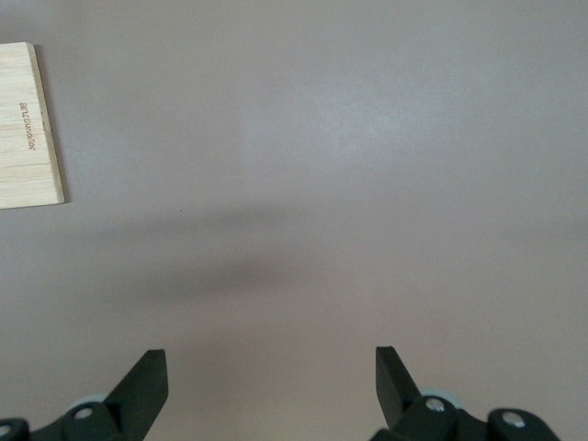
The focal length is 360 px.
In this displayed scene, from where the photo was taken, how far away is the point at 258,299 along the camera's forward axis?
1.943 feet

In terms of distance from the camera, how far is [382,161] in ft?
1.80

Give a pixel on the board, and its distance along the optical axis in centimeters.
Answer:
(28,130), 52.4 centimeters

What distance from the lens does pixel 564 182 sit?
549 millimetres

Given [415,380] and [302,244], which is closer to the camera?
[302,244]

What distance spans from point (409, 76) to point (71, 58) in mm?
506

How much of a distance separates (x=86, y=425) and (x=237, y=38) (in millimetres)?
534

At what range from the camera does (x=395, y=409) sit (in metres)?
0.12

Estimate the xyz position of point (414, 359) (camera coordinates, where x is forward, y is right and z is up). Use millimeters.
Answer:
(608, 204, -237)

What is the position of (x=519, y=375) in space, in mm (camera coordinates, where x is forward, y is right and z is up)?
(610, 387, -266)

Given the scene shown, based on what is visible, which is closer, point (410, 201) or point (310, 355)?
point (410, 201)

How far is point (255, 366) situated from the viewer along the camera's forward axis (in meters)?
0.61

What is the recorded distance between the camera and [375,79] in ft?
1.73

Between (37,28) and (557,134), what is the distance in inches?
31.28

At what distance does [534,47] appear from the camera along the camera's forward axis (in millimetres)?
515

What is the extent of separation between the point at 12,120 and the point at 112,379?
0.45m

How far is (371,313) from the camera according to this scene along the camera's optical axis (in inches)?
23.38

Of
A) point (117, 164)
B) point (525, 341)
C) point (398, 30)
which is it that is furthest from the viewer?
point (525, 341)
